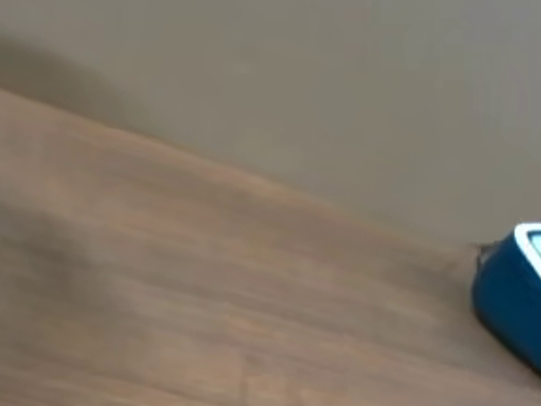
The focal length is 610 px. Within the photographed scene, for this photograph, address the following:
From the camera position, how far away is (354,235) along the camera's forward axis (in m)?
0.60

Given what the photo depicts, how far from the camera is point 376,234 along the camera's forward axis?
2.040ft

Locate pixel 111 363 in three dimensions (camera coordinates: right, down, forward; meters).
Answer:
(-0.088, 0.089, 0.328)

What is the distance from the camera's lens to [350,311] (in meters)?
0.48

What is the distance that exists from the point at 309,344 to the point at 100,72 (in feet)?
1.11

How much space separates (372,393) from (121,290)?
0.18 metres

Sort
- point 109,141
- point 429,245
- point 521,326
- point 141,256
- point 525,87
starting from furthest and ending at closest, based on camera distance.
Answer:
point 429,245 > point 525,87 > point 109,141 > point 521,326 > point 141,256

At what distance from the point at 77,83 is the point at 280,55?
0.20 meters

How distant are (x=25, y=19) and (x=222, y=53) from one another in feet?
0.61

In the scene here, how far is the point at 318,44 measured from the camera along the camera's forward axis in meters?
0.58

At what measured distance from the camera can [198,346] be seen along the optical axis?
1.212ft

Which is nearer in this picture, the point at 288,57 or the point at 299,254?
the point at 299,254

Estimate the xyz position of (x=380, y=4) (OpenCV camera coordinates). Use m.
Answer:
(0.098, -0.179, 0.569)

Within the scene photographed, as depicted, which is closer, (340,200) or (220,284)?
(220,284)

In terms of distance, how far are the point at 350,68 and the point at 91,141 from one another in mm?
255

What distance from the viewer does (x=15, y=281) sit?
0.35 meters

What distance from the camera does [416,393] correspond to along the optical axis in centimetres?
41.9

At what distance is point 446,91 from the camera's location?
61.1cm

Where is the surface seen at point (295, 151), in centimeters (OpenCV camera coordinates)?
(2.4, -5.3, 63.5)

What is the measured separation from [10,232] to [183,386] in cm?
15.8

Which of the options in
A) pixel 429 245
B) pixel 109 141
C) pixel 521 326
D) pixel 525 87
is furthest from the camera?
pixel 429 245

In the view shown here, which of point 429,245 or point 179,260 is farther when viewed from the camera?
point 429,245

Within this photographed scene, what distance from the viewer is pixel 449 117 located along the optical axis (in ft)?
2.05
